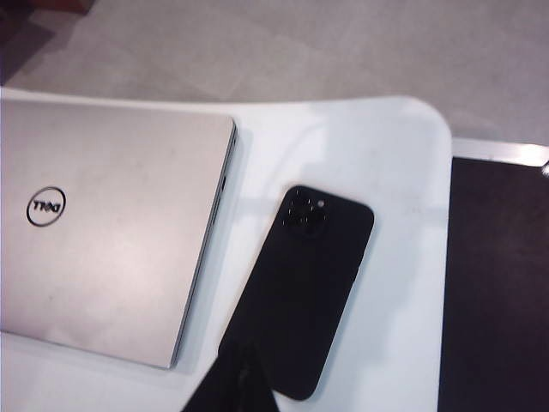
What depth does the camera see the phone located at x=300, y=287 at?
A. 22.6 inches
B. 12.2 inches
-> B
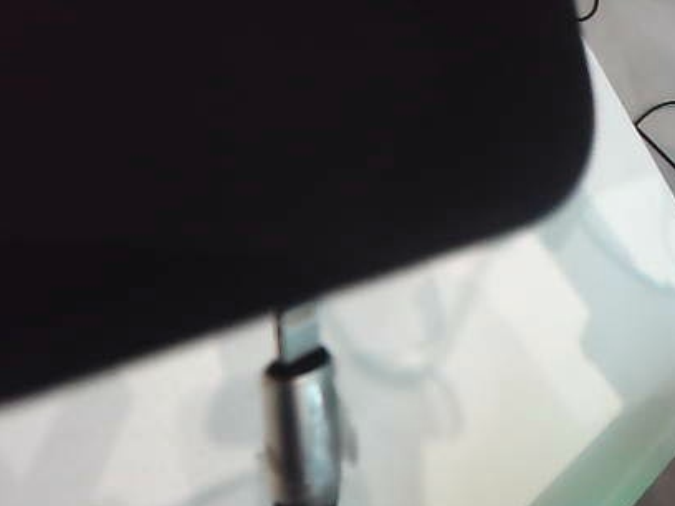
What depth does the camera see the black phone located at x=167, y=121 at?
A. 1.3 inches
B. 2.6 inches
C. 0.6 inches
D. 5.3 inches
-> B
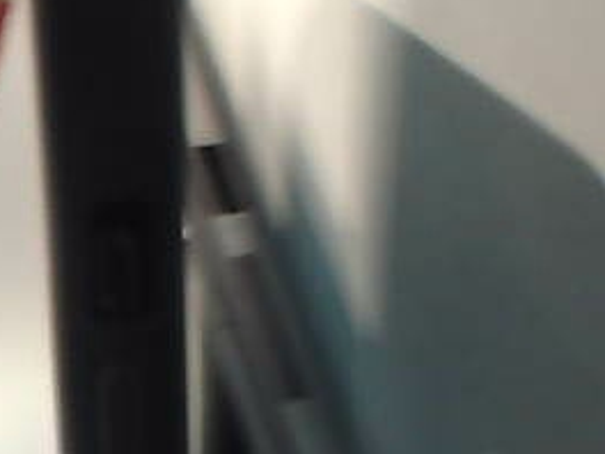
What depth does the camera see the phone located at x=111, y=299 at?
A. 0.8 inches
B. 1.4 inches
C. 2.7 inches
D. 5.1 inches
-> C
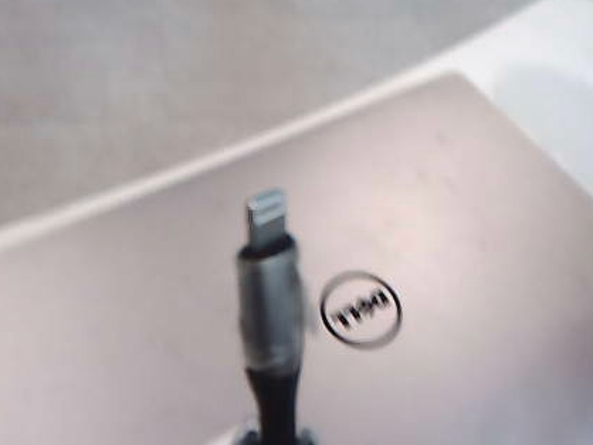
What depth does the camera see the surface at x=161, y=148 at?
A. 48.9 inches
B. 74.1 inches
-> A
